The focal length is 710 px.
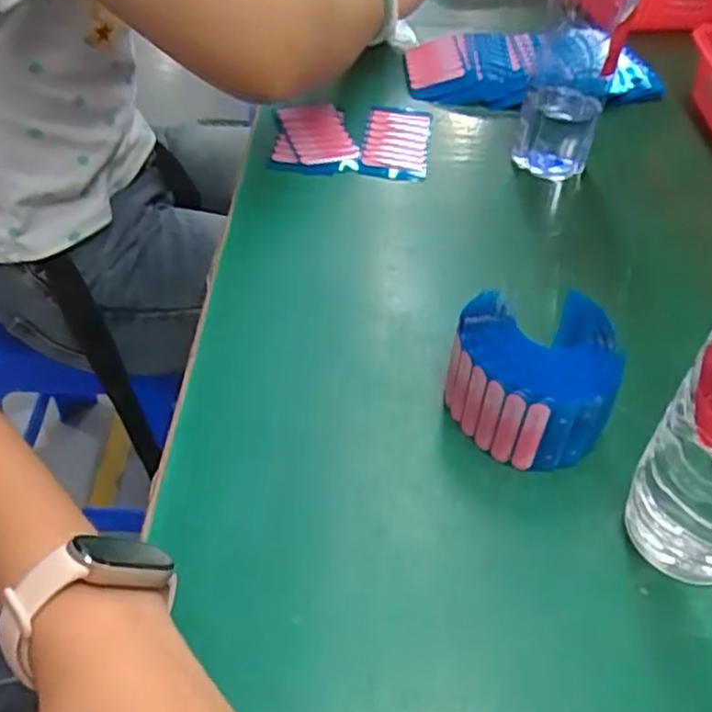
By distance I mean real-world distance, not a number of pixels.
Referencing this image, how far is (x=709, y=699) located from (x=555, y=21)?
49.0 cm

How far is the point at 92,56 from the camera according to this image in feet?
2.089

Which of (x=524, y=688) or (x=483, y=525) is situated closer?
(x=524, y=688)

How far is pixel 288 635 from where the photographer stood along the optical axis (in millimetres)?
312

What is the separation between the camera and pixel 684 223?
696 millimetres

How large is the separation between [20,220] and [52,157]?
0.218ft

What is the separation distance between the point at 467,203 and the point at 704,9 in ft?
1.546

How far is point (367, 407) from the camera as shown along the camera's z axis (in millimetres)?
411

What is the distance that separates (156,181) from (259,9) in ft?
1.199

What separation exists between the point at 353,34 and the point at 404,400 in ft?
1.060

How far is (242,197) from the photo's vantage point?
0.567m

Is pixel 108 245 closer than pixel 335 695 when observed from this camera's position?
No

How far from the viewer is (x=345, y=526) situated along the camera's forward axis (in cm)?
35.3

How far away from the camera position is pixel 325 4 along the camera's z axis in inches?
21.73

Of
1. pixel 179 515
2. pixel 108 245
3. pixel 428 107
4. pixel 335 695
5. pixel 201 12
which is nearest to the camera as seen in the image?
pixel 335 695

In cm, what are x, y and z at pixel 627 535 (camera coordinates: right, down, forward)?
(13.5, 8.9, 35.2)

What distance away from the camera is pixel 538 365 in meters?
0.356

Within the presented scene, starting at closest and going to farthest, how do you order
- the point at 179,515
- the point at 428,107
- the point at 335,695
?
the point at 335,695
the point at 179,515
the point at 428,107

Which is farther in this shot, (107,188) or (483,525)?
(107,188)

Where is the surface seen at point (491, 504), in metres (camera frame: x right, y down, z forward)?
(0.070, 0.077, 0.368)

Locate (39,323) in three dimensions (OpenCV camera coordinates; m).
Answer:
(-0.335, -0.034, 0.751)

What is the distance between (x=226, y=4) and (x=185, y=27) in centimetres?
3.4

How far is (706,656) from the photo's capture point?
0.313 metres
